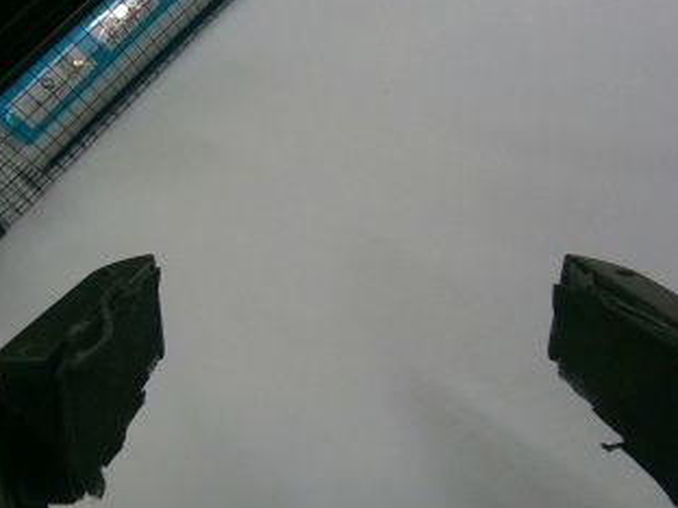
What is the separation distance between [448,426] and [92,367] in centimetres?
14.1

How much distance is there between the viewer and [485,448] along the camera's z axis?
0.166m

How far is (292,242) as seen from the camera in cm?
24.8

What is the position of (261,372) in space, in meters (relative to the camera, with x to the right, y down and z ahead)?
(-0.035, 0.054, 0.214)

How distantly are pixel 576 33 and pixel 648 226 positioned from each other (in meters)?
0.123

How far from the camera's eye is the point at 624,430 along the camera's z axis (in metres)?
0.077

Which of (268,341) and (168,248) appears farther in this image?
(168,248)

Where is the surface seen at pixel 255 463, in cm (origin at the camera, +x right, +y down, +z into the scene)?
(-3.5, 8.7, 19.3)

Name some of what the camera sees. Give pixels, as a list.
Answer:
- tube (88, 57)

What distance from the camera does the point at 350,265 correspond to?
0.227 m

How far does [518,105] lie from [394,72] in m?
0.083

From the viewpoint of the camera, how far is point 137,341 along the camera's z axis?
79 millimetres

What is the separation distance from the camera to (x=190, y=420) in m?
0.215

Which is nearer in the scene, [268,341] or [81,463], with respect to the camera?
[81,463]

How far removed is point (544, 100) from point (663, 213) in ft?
0.266

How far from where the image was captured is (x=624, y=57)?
0.230 meters

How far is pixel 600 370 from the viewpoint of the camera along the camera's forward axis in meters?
0.081

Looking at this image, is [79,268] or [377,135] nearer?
[377,135]
